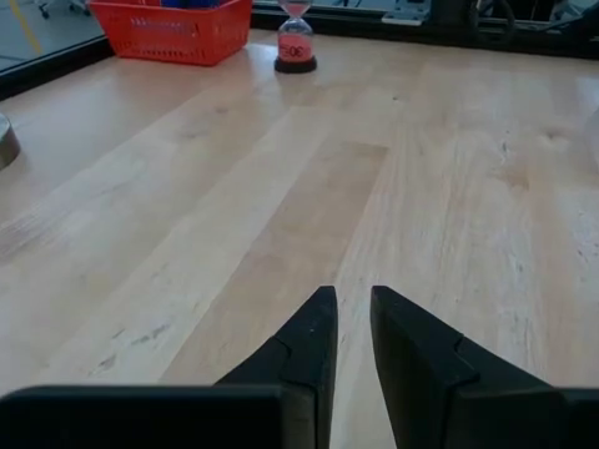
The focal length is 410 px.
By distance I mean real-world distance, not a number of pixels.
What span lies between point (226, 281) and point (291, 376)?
0.136 metres

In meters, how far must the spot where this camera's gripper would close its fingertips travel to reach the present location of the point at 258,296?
0.082

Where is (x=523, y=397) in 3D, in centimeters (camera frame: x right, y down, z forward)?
(2.3, 1.8, 4.0)

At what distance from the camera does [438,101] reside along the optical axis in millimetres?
357

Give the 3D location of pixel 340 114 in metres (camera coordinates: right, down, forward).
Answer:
(0.034, -0.092, 0.338)

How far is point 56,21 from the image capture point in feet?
12.366

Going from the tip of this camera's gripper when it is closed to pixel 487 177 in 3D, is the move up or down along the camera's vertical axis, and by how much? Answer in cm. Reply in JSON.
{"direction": "up", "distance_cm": 5.1}

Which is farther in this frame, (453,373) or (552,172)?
(552,172)

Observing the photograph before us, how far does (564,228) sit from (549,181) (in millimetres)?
50

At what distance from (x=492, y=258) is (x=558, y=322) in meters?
0.042

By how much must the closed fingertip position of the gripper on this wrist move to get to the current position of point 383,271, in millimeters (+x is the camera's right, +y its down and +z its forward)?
(27, 2, 85)

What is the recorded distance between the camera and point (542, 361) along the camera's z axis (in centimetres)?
15.4

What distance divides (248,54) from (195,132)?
0.654ft

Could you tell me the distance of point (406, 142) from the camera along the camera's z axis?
29.6 cm

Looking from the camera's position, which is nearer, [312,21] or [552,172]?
[552,172]

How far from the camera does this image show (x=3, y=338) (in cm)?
16.8

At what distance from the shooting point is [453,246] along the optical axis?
0.207 metres

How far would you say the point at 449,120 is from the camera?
32.6 cm

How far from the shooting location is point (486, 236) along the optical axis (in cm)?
21.2

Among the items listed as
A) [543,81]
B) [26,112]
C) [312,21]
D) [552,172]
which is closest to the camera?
[552,172]

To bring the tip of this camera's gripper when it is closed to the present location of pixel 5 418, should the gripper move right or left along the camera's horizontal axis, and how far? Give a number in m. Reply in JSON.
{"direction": "left", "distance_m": 0.040}

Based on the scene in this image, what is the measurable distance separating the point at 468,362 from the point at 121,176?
10.02 inches

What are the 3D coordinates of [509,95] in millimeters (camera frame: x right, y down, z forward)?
(194, -119, 365)

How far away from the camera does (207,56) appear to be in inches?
16.91

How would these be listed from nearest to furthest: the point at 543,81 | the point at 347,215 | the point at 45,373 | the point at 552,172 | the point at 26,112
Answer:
the point at 45,373 < the point at 347,215 < the point at 552,172 < the point at 26,112 < the point at 543,81

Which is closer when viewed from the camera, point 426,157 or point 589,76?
point 426,157

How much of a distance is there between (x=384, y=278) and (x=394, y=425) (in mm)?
110
